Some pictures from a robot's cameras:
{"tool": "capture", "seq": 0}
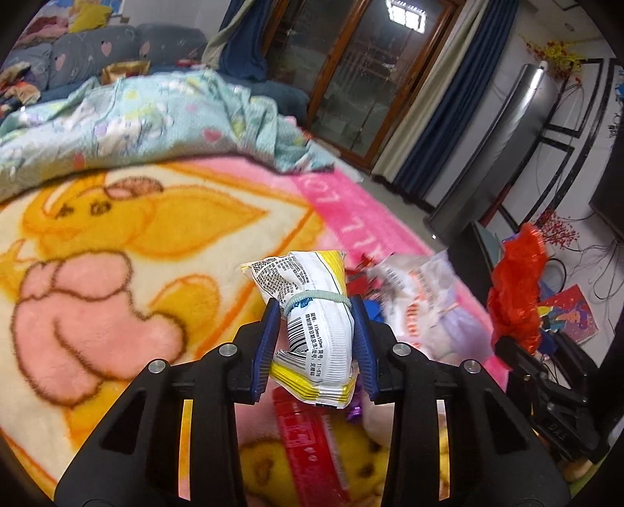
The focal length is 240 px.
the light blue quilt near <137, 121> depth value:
241 millimeters
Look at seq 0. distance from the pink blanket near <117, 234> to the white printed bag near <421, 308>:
279 millimeters
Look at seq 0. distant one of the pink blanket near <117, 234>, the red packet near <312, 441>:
The pink blanket
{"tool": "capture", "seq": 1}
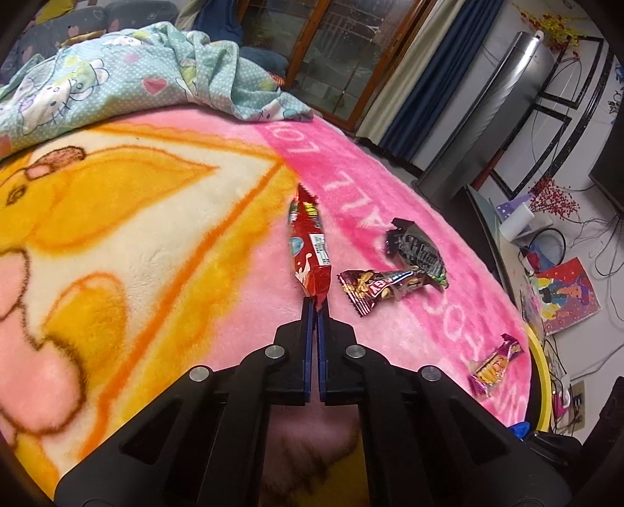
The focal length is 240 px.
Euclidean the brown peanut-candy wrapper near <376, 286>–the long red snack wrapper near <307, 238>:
56 millimeters
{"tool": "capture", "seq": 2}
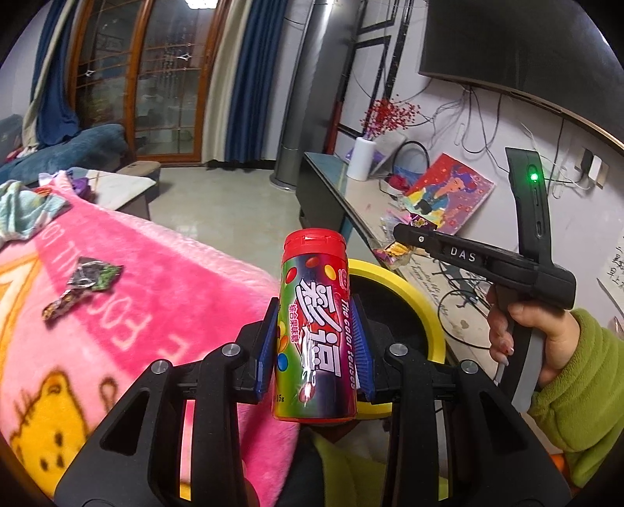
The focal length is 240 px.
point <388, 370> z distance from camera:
68 millimeters
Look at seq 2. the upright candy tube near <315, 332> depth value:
89 millimeters
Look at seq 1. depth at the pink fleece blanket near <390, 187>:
289 millimeters
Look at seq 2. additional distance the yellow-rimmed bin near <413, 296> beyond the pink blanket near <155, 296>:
164 millimeters
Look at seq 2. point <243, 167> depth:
2108 millimeters
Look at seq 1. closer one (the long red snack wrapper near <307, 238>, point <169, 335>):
Point <169, 335>
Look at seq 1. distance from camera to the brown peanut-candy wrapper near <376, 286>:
154 millimeters
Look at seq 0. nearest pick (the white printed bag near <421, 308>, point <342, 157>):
The white printed bag near <421, 308>
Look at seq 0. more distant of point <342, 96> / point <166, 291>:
Point <342, 96>
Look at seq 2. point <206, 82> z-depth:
1635 millimeters
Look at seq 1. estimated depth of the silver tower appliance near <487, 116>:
1174 millimeters
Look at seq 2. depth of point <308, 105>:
1542 millimeters
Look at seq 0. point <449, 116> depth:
1486 millimeters
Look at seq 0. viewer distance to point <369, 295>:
207 millimeters
